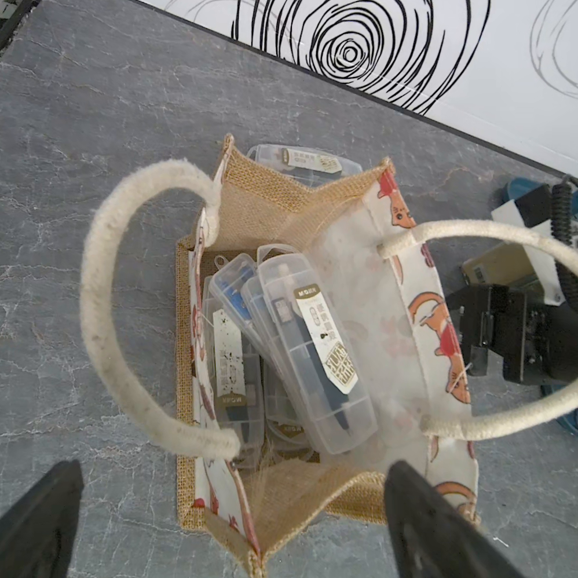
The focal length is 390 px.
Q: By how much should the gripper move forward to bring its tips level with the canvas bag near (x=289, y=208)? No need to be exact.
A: Around 19 cm forward.
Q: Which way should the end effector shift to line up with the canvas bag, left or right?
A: Right!
